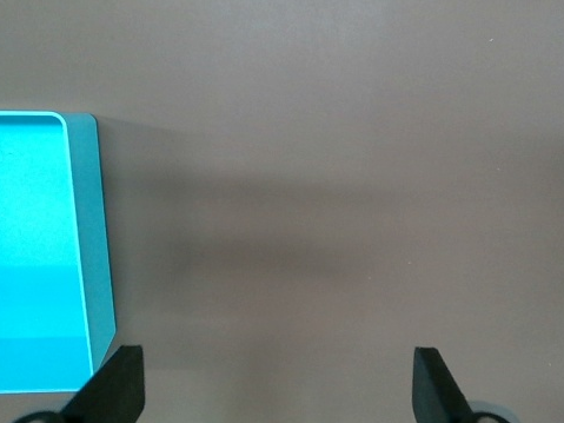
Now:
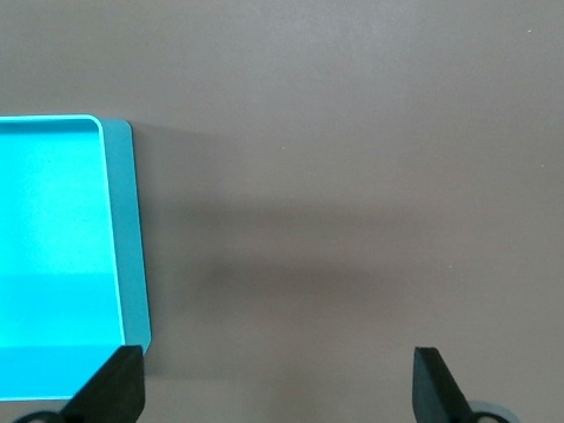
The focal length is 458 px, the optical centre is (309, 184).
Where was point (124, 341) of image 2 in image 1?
[88, 333]
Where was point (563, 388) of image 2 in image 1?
[509, 373]
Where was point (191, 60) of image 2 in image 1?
[158, 55]
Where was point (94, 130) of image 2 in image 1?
[57, 124]
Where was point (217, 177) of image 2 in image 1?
[183, 172]
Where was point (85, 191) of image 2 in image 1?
[48, 184]
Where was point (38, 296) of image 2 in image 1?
out of view
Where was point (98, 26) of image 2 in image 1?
[61, 16]
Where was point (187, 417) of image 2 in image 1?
[152, 405]
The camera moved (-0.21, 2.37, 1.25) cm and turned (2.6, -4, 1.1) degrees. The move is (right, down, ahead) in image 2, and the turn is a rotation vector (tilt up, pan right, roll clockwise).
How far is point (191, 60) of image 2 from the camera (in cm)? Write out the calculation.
Same point in image 1: (158, 55)
Lens distortion: small
With the camera's turn undone = (158, 55) rotated by (-2.6, 4, -1.1) degrees = (192, 82)
Disparity in y = 82 - 60 = 22 px
Pixels from centre = 82 - 184 = -102 px
Depth = (focal length * move down - pixels from centre * move ahead) / disparity = (458 * 2.37 - (-102) * 1.25) / 22 = (1085.46 - (-127.5)) / 22 = 1212.96 / 22 = 55.1 cm
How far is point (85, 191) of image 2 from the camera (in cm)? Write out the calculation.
Same point in image 1: (48, 184)
Lens distortion: small
With the camera's turn undone = (48, 184) rotated by (-2.6, 4, -1.1) degrees = (89, 209)
Disparity in y = 209 - 191 = 18 px
Pixels from centre = 209 - 184 = 25 px
Depth = (focal length * move down - pixels from centre * move ahead) / disparity = (458 * 2.37 - 25 * 1.25) / 18 = (1085.46 - 31.25) / 18 = 1054.21 / 18 = 58.6 cm
